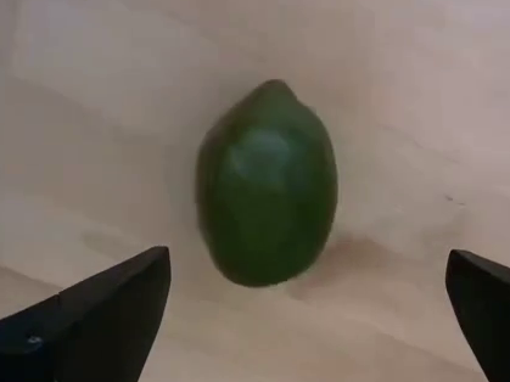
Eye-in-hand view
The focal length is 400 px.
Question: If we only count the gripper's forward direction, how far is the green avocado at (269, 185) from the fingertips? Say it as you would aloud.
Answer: One inch

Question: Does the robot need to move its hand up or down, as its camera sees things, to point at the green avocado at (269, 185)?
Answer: Up

